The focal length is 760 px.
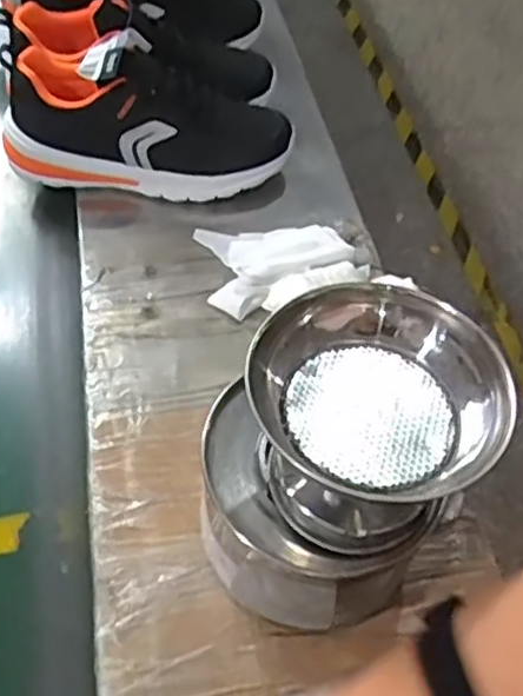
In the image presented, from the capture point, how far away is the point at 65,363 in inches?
24.47

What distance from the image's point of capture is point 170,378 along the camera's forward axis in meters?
0.602

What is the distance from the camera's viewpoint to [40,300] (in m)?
0.668

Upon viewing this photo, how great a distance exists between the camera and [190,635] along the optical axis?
0.483 metres

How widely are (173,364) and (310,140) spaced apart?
1.077 ft

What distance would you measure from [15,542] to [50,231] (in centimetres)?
31.1

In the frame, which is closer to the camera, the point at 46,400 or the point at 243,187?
the point at 46,400

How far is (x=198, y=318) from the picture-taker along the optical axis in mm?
642

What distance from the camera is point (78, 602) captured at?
0.521 metres

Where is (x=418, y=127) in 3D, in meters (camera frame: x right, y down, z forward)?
(0.461, -0.648, 2.215)

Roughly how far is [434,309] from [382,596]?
0.674 ft

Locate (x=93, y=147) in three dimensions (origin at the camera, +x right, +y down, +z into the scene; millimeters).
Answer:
(-157, -187, 697)

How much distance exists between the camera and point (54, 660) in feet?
1.648

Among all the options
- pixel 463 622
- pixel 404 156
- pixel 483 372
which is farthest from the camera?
pixel 404 156

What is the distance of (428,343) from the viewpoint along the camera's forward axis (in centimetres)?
39.3

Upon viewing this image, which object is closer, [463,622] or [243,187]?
[463,622]

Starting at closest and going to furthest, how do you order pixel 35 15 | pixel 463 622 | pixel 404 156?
pixel 463 622, pixel 35 15, pixel 404 156

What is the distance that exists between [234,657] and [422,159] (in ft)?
6.523

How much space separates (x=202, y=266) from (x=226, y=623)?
319mm

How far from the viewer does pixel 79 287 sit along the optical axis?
661mm

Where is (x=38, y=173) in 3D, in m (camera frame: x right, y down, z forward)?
(-0.218, -0.170, 0.726)

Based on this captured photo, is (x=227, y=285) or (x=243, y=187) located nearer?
(x=227, y=285)

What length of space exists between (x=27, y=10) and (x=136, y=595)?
1.893ft
